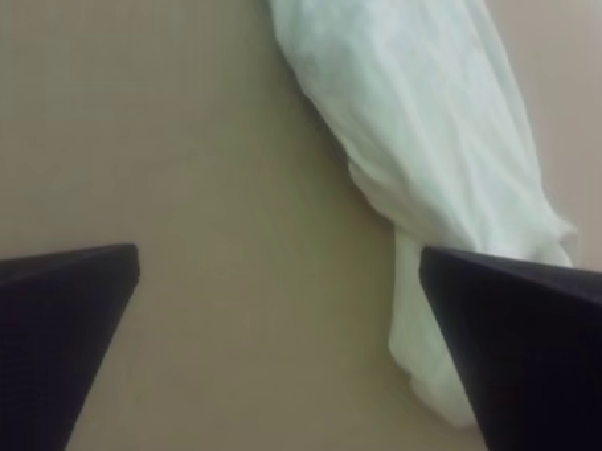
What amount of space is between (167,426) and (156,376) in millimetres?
34

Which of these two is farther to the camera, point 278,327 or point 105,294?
point 278,327

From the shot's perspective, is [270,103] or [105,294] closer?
[105,294]

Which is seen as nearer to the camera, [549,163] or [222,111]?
[222,111]

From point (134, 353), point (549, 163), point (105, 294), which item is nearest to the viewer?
point (105, 294)

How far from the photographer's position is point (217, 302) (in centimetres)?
27.5

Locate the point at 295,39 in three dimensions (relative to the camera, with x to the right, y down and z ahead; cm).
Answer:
(-0.3, -12.0, 27.6)

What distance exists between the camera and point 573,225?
0.330m

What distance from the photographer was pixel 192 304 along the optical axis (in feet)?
0.893

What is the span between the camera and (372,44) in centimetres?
25.7

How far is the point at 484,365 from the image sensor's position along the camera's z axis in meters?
0.083

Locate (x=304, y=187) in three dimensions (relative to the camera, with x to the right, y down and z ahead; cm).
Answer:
(0.3, -2.5, 29.4)

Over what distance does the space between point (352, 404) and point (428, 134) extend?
0.586ft

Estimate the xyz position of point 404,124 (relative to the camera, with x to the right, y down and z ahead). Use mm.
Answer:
(61, -58, 259)

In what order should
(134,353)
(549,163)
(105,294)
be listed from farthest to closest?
(549,163) → (134,353) → (105,294)

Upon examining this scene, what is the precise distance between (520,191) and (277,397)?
21.2cm

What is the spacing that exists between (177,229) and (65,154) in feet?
0.300

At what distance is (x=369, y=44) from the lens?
0.257 m

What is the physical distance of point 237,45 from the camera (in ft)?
0.979

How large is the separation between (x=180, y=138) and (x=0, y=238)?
0.142m

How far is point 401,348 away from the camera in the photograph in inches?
11.35

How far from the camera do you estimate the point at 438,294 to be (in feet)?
0.335
